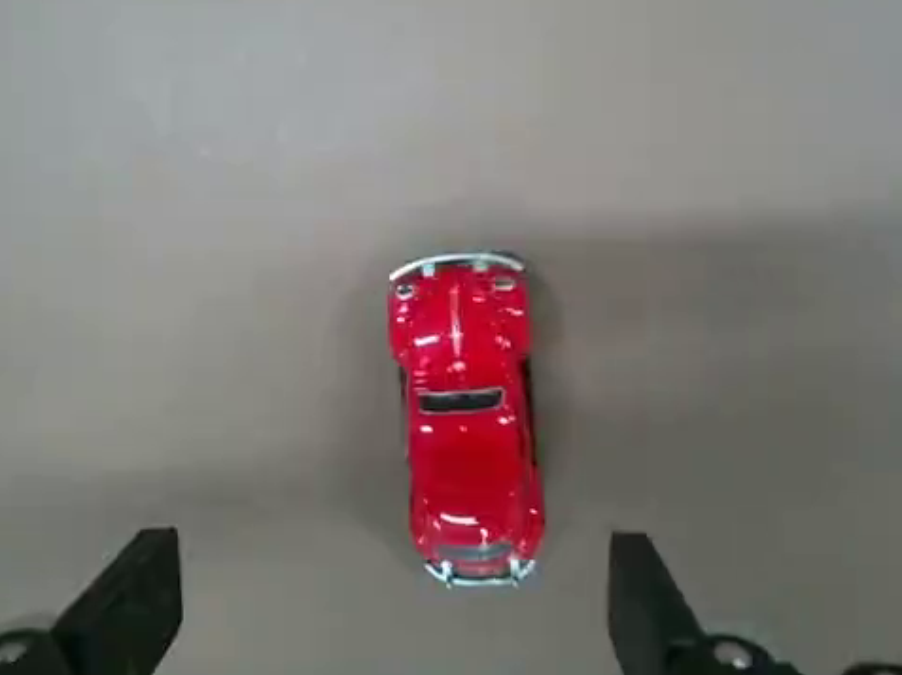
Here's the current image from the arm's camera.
Operator: Any car in view? Yes or no?
Robot: yes
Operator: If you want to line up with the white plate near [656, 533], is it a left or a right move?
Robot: no white plate in view
